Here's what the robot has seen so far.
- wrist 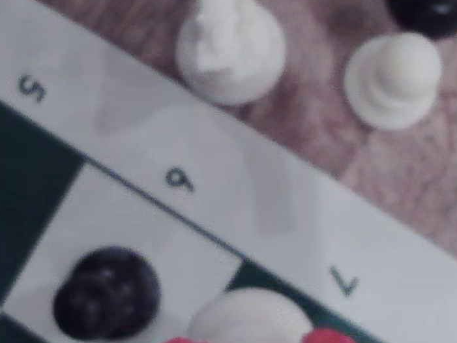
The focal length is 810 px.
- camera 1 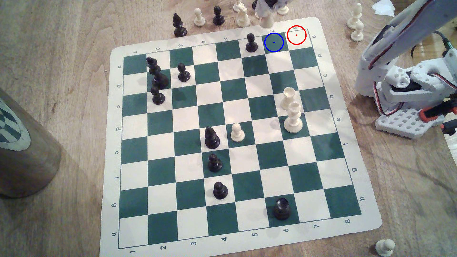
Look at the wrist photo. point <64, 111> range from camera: 16cm
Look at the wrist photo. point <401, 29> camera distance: 16cm
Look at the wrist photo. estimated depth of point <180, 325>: 16cm
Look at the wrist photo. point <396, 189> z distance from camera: 16cm
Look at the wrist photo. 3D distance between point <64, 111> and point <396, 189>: 7cm
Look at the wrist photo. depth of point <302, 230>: 16cm
